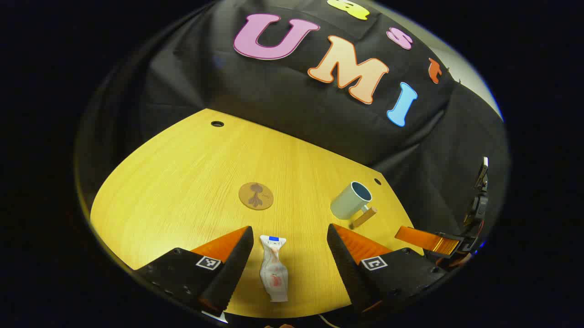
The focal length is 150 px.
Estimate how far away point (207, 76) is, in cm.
43.2
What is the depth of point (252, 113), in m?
0.58
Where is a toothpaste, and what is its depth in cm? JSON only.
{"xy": [273, 269], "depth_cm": 17.9}
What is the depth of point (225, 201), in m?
0.27
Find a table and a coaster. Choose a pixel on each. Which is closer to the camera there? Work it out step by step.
Table: pixel (182, 164), depth ≈ 28.0 cm
Coaster: pixel (255, 195), depth ≈ 31.4 cm
Depths: 28.0 < 31.4
Closer: table
